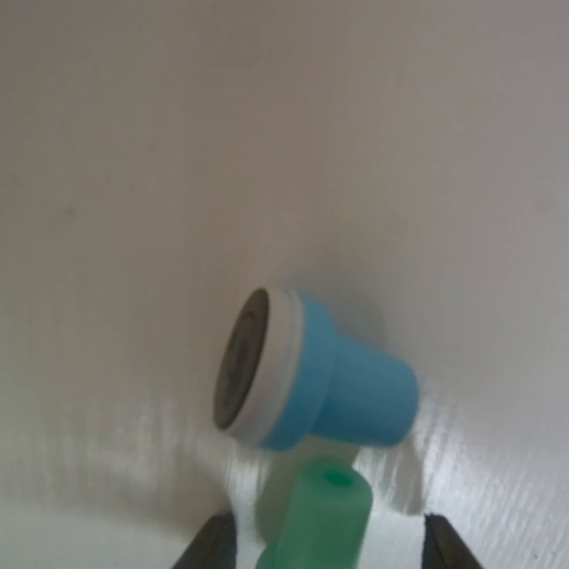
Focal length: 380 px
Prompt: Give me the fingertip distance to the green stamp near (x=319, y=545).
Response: About 1.8 centimeters.

